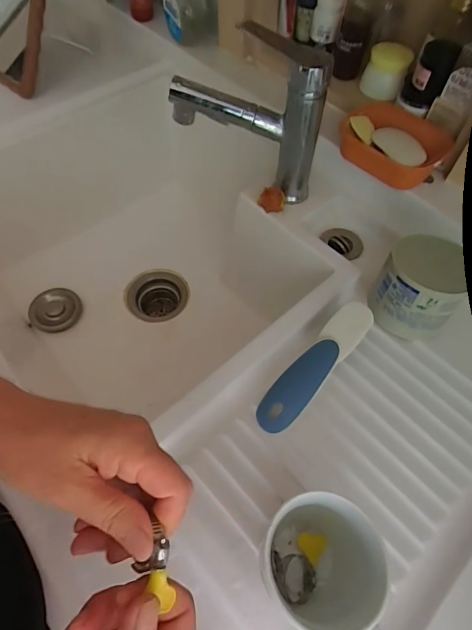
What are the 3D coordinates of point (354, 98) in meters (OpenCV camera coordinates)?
(0.177, -0.324, 0.583)

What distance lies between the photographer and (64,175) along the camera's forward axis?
66.4 cm

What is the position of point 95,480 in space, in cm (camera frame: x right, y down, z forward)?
(-7.6, 8.9, 21.2)

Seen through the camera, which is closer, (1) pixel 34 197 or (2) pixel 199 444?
(2) pixel 199 444

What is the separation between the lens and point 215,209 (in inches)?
29.48

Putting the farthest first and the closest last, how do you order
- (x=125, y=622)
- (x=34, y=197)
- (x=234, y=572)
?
(x=34, y=197), (x=234, y=572), (x=125, y=622)

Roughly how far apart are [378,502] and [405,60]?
546 mm

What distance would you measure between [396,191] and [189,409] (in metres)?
0.379

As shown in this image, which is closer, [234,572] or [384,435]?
[234,572]

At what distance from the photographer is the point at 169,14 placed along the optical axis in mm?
649

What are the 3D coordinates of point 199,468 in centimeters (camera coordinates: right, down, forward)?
(-3.5, 14.4, 37.3)

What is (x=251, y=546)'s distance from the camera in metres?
0.342

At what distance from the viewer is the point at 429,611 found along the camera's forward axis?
0.318 metres

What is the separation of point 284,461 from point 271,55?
60.7 cm

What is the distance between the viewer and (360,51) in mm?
561

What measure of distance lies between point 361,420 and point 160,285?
0.463 m

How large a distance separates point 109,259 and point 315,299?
492mm

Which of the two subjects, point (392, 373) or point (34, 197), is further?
point (34, 197)

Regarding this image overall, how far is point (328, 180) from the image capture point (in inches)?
21.70

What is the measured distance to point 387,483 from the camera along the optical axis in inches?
14.75

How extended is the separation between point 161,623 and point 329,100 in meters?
0.638

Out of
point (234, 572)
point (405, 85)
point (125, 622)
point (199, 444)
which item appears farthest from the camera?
point (405, 85)

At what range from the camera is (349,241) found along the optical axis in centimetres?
55.5
